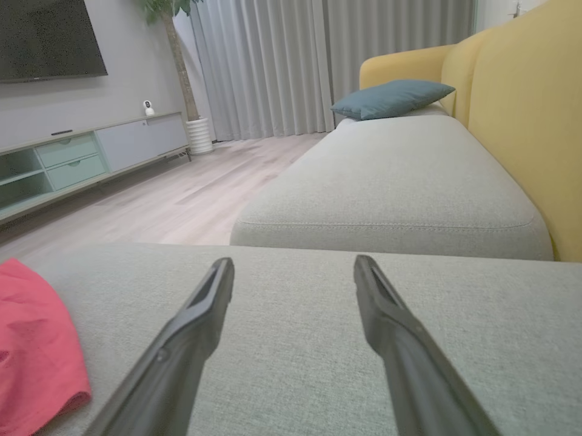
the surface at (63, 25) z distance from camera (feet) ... 7.2
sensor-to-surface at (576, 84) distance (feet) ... 1.4
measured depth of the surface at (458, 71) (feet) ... 4.9
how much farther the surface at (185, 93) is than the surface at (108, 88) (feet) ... 2.3
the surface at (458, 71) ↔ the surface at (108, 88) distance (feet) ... 8.8
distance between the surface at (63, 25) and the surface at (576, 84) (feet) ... 9.8
